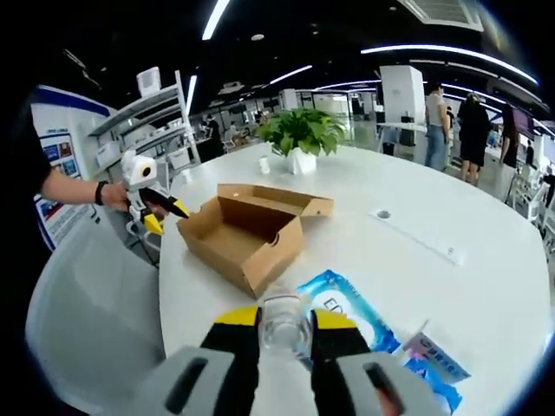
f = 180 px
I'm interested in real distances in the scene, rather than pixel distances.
How far is the point at (198, 78) to the point at (427, 291)? 532.4 cm
From the camera, how far is the point at (192, 203)? 75.1 cm
Of the point at (203, 178) and the point at (309, 128), which lies nearer to the camera? The point at (309, 128)
Please determine how far apart the point at (192, 203) and the point at (421, 250) are. 85.4 cm
Identify the one closer to the camera: the point at (427, 291) or the point at (421, 250). The point at (427, 291)
Need the closer of the point at (183, 283) and the point at (198, 78) to the camera. The point at (183, 283)
